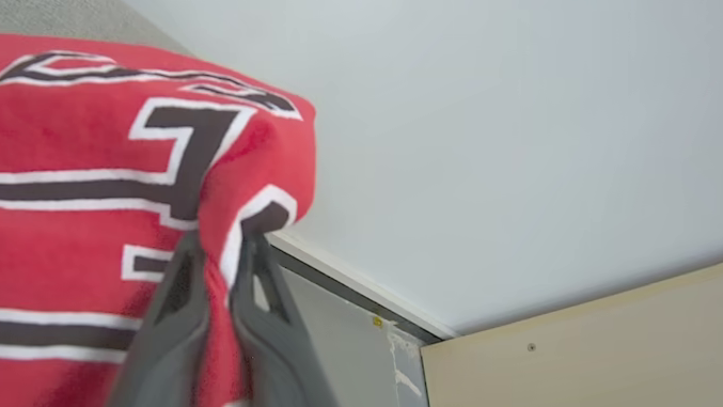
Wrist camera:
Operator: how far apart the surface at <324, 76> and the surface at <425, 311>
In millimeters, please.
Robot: about 544 mm
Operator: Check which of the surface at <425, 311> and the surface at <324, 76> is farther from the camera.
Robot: the surface at <425, 311>
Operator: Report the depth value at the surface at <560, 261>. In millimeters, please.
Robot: about 868 mm
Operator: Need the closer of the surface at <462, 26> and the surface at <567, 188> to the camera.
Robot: the surface at <462, 26>
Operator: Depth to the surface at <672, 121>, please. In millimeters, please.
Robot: about 647 mm
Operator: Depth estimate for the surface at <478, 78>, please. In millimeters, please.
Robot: about 579 mm
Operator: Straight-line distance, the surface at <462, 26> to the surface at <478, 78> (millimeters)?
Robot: about 66 mm
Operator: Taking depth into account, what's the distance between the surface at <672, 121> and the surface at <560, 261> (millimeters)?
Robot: about 283 mm
